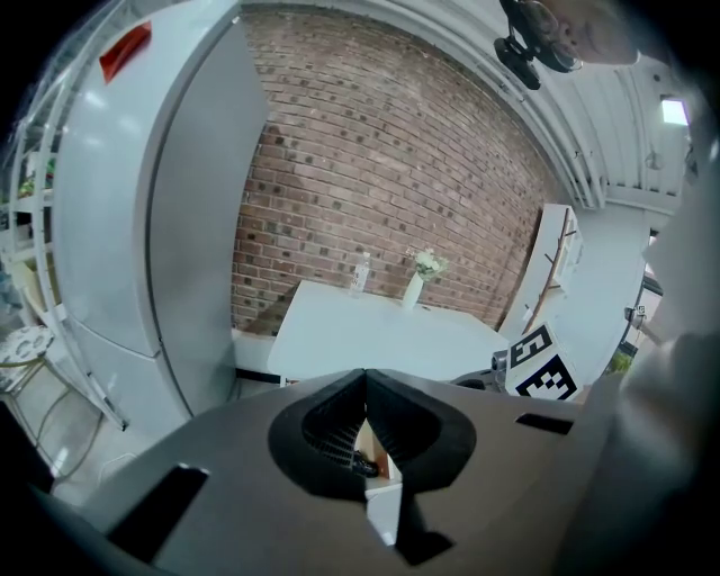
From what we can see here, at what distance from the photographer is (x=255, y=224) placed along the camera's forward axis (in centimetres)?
70.3

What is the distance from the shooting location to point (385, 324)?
660mm

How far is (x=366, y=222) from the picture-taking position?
0.825m

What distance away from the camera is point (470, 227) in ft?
3.219

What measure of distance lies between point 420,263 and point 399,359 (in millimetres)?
503

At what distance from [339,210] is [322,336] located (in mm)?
597

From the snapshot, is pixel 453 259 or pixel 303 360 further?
pixel 453 259

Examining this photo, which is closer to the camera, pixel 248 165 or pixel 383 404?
pixel 383 404

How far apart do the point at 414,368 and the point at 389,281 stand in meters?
0.584

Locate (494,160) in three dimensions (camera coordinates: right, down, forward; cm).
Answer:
(92.7, -88.9, 84.9)

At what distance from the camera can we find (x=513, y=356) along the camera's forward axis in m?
0.137

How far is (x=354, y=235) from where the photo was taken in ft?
2.745

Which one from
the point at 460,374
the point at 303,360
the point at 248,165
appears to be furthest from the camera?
the point at 248,165

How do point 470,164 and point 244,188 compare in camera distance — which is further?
point 470,164

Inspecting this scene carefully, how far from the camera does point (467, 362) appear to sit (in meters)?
0.543

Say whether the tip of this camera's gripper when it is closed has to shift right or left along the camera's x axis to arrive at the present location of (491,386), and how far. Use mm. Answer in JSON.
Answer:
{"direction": "right", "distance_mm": 151}

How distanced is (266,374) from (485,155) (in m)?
2.056

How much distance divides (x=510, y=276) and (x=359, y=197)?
4.787ft

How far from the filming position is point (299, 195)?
710 mm

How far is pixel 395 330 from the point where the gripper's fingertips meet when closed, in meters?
0.558

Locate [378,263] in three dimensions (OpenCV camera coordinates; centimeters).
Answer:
(8.6, -12.2, 91.8)

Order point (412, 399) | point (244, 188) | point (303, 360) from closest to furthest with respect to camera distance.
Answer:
point (412, 399) → point (303, 360) → point (244, 188)

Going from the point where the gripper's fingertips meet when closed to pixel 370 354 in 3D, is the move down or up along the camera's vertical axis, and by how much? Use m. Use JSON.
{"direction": "down", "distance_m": 0.141}

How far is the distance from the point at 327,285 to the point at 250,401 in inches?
33.24

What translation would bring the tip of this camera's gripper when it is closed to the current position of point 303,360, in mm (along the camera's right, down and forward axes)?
(-144, 118, 249)

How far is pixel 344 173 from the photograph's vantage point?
2.366ft

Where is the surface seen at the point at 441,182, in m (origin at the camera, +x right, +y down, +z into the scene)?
(0.452, -0.595, 0.836)
